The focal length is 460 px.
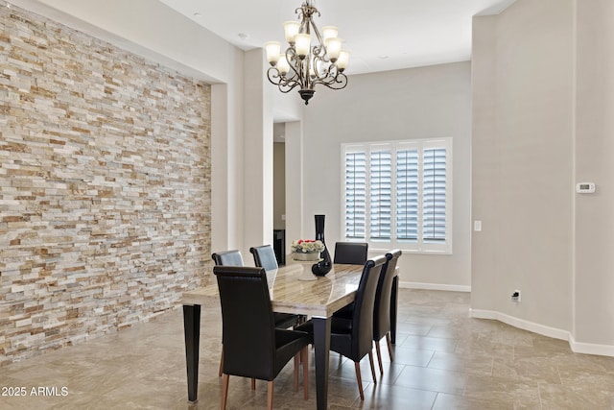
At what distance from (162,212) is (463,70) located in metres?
4.95

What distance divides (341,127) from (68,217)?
4829mm

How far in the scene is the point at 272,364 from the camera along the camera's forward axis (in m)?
2.72

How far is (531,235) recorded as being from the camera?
4969 mm

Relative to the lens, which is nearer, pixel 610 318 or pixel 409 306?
pixel 610 318

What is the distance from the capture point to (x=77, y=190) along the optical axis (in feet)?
14.5

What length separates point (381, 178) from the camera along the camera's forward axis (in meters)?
7.59

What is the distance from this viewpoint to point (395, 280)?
440 cm

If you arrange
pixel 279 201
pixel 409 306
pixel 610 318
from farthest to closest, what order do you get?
pixel 279 201 > pixel 409 306 > pixel 610 318

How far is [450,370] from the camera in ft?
12.3

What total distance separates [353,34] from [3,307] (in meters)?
4.92

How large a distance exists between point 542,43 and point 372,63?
286 centimetres

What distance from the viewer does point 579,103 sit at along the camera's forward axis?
422 centimetres

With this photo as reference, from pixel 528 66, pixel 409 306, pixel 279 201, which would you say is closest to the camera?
pixel 528 66

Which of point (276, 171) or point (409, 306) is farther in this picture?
point (276, 171)

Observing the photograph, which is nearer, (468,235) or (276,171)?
(468,235)

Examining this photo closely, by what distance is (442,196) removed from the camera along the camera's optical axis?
282 inches

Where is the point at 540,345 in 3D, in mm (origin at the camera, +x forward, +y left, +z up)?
(4430, -2248, -1348)

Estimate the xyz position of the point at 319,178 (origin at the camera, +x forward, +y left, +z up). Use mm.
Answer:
(8125, -229, 474)

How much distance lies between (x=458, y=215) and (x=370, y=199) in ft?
4.62

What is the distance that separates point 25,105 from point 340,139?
5029mm

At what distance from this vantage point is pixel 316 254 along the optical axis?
372 centimetres

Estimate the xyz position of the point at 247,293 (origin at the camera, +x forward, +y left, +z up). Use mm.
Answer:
(2688, 350, -515)
